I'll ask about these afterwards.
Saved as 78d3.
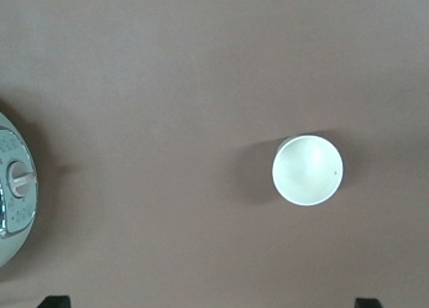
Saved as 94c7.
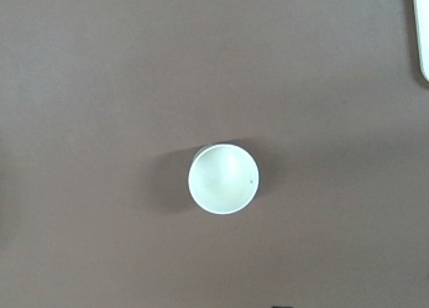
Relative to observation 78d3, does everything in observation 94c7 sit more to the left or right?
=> left
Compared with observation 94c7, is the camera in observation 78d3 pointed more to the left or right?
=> left
